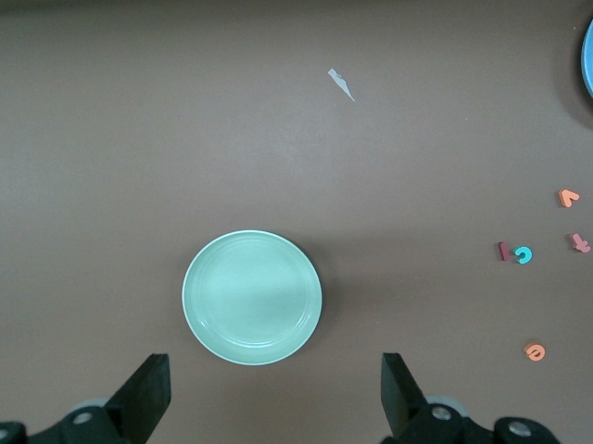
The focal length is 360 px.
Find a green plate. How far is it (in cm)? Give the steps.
Position in the image: (252, 287)
Edge pixels: (182, 297), (321, 297)
Apparent size = 321 − 182 = 139 px
True size ≈ 19.6 cm
Distance = focal length × true size / apparent size = 360 × 19.6 / 139 = 50.8 cm
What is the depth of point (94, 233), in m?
0.526
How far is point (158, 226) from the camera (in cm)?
52.4
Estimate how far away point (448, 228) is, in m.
0.520
